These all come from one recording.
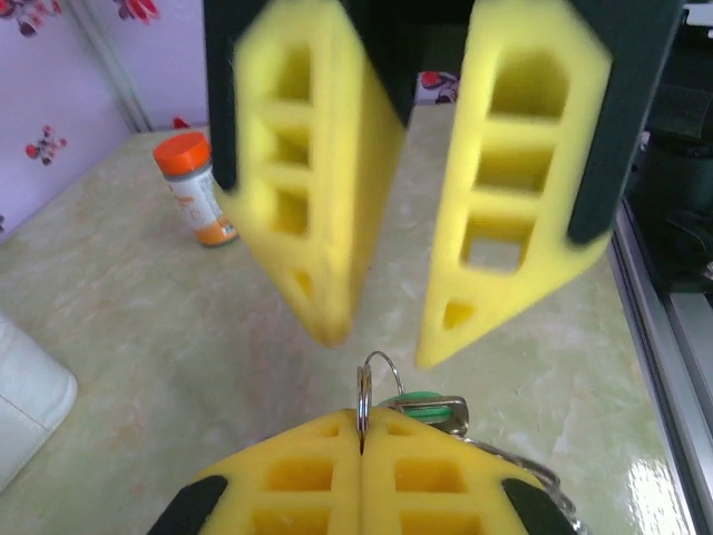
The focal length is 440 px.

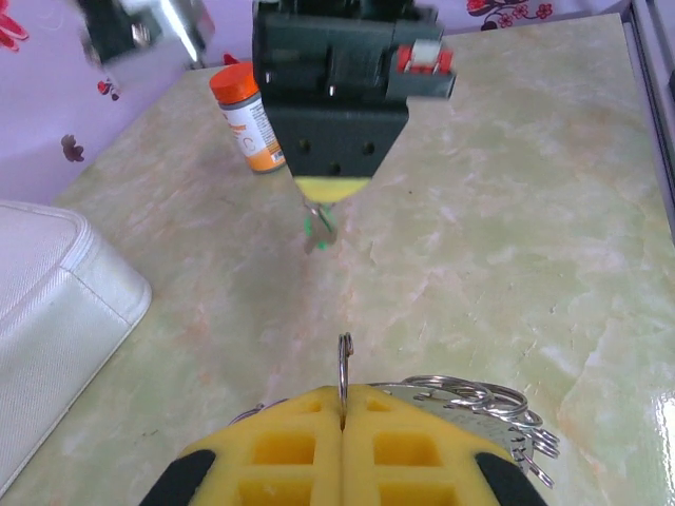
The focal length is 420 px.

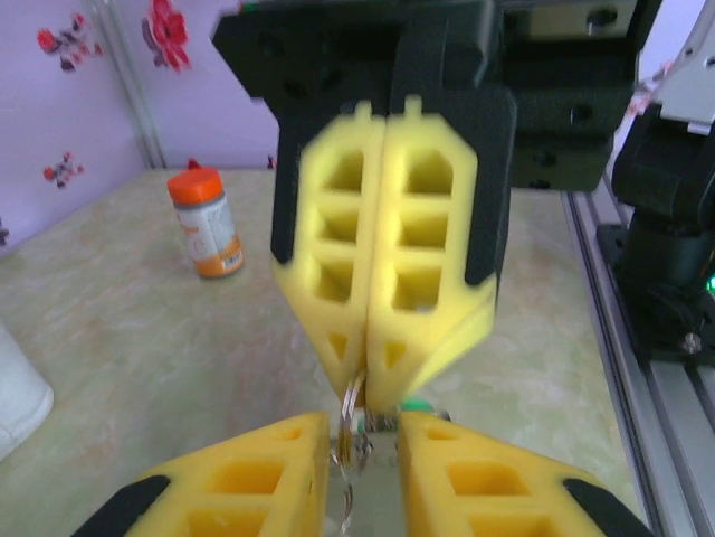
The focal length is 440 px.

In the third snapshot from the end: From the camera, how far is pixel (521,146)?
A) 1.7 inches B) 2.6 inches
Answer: B)
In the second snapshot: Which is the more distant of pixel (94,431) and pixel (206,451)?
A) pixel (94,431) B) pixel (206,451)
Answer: A)
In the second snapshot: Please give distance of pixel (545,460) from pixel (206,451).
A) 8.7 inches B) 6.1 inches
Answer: A)
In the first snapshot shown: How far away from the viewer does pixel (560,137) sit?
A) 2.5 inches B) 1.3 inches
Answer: A)
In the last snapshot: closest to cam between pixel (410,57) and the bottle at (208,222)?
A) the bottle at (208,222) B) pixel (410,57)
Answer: B)
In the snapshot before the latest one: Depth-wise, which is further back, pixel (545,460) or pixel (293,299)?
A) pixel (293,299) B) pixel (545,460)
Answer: A)
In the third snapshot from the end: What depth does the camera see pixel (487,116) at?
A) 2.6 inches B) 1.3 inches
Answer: A)
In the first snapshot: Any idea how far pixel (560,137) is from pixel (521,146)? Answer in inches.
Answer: 0.2 inches
